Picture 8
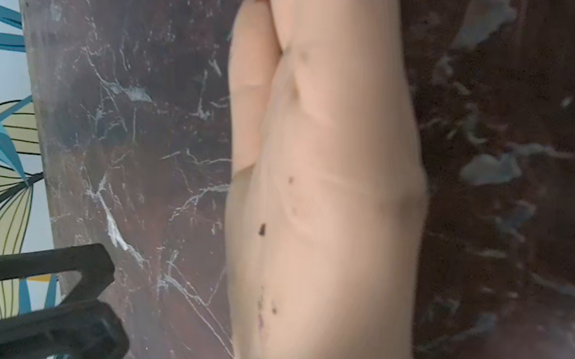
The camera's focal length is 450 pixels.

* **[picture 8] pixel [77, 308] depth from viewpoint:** 111 millimeters
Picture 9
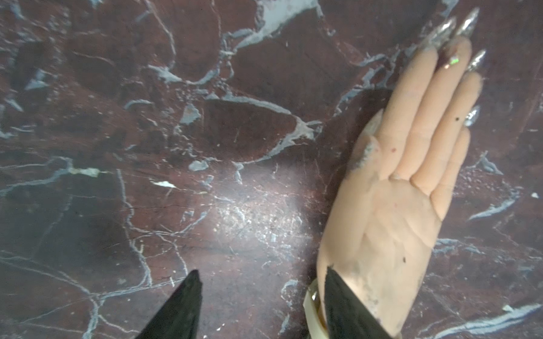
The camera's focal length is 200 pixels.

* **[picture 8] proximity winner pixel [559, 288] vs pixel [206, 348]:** pixel [559, 288]
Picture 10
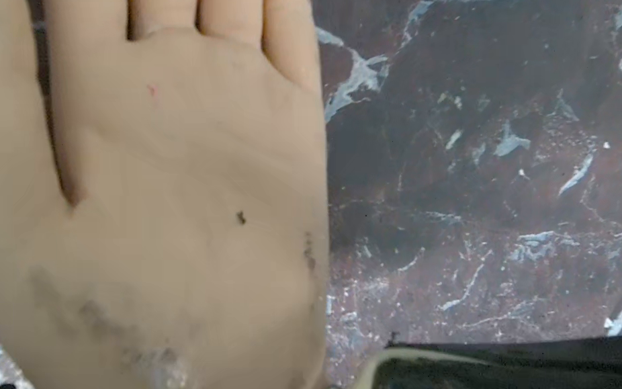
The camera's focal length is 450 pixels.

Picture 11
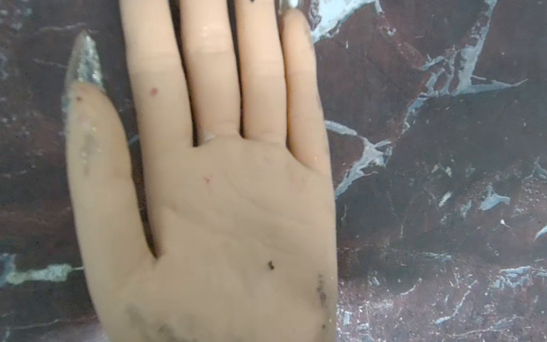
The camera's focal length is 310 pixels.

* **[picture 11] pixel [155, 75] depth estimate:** 97 millimeters
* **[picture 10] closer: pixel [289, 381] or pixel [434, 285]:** pixel [289, 381]
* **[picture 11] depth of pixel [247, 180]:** 103 millimeters
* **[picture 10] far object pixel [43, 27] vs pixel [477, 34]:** pixel [477, 34]
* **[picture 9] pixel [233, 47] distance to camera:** 118 millimeters
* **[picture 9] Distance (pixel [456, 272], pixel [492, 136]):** 104 millimeters
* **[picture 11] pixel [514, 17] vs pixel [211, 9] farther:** pixel [514, 17]
